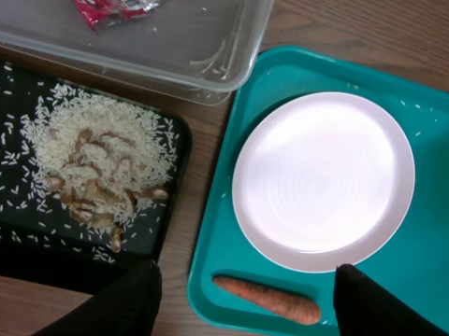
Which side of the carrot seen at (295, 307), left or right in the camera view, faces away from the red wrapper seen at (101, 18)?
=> right
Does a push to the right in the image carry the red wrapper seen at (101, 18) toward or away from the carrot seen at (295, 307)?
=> toward
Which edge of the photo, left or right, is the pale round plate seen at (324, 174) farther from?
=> left
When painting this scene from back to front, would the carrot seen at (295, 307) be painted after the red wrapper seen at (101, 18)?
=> no
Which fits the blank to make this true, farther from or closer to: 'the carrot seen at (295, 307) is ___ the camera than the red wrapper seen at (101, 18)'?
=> farther from
